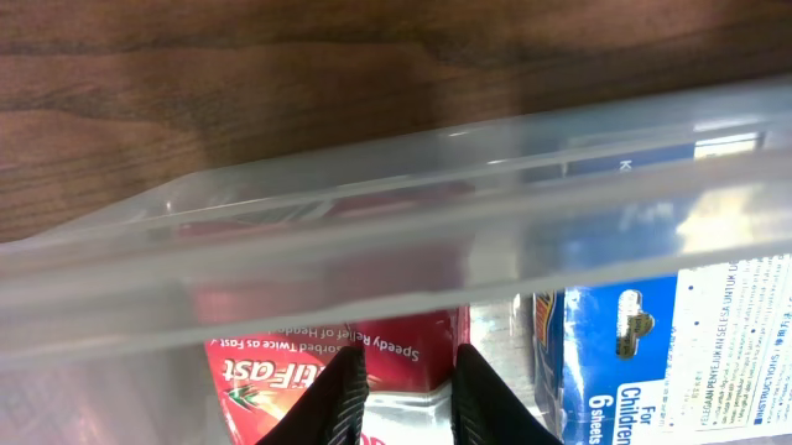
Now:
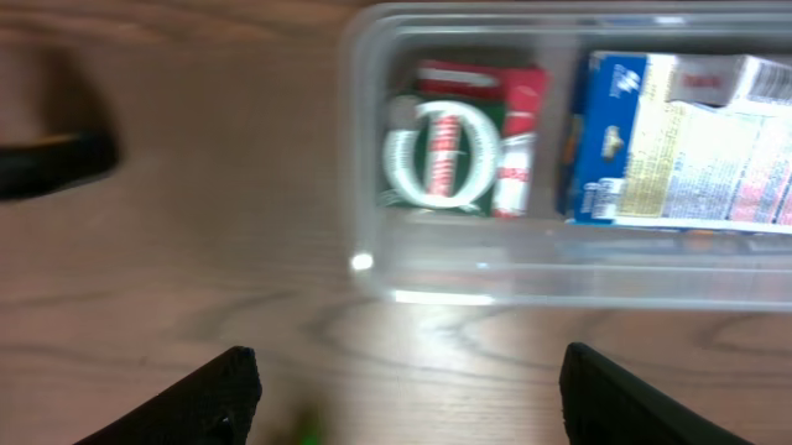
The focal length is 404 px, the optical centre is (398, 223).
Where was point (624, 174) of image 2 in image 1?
[666, 367]
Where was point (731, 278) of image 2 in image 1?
out of view
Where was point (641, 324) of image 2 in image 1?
out of view
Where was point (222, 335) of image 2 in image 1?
out of view
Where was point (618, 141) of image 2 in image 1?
[641, 311]
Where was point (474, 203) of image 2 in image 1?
out of view
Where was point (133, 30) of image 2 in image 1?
out of view
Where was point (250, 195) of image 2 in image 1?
out of view
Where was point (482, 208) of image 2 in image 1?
out of view
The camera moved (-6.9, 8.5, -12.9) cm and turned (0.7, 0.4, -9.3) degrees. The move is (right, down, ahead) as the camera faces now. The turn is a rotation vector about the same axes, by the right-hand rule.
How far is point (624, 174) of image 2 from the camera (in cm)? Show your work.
Match in image 1: (666, 367)
Lens distortion: small
Without the rotation = (666, 367) rotated by (-0.7, -0.4, 9.3) degrees = (636, 413)
Parallax in y = 413 - 174 = 239 px
Pixels from centre = 413 - 223 = 190 px
Depth = (focal length * move down - pixels from centre * move ahead) / parallax = (404 * 8.5 - 190 * (-12.9)) / 239 = (3434 - (-2451)) / 239 = 5885 / 239 = 24.6 cm
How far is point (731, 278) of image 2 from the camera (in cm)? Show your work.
Match in image 1: out of view, so can't triangulate
Depth by eye: about 29.4 cm
